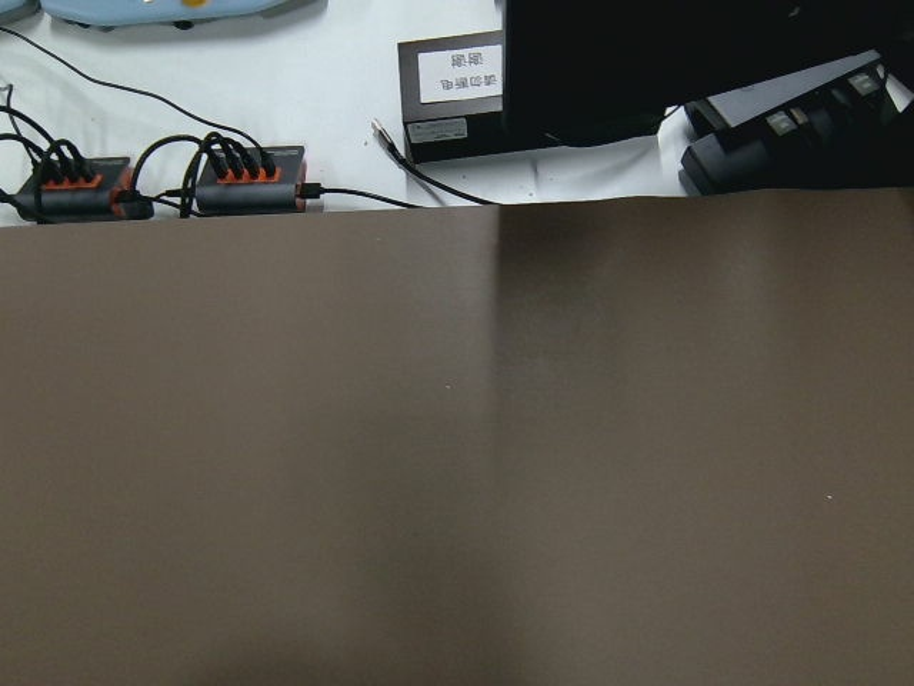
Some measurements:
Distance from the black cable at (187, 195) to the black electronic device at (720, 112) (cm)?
44.6cm
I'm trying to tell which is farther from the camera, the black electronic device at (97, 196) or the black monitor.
the black electronic device
